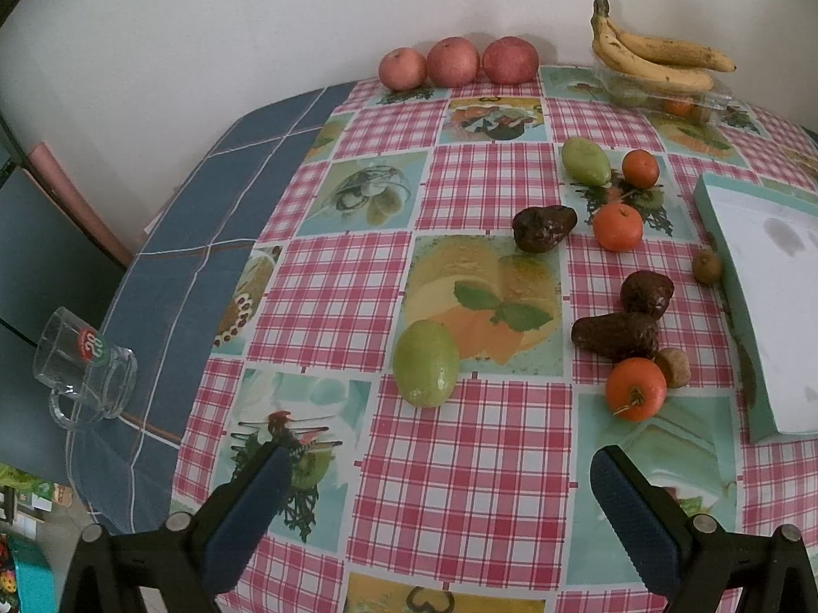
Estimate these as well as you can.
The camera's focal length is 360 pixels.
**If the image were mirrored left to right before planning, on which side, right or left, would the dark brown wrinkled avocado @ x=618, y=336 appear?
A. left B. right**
A.

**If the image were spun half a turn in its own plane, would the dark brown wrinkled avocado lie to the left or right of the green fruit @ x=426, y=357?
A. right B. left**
B.

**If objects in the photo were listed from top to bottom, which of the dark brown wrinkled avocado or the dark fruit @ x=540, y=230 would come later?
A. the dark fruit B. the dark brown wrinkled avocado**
B.

